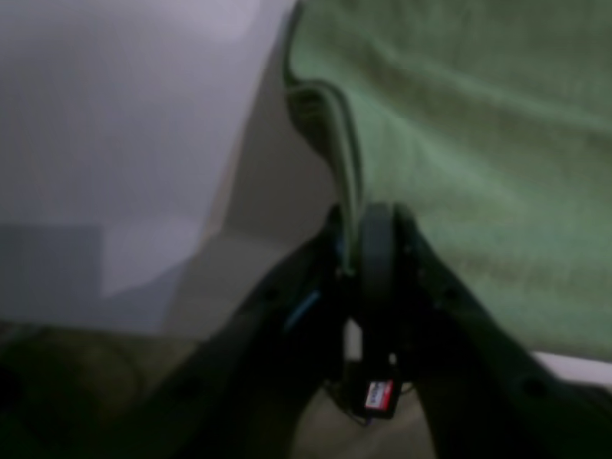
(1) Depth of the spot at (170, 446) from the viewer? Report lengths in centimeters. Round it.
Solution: around 5cm
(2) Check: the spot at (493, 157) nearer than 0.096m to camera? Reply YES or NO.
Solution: NO
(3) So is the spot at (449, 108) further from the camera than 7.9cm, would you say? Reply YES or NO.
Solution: YES
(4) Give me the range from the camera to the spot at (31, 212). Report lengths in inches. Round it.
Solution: around 6in
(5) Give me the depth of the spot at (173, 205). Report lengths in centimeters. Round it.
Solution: around 15cm
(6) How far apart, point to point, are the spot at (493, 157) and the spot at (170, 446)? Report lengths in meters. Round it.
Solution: around 0.14m
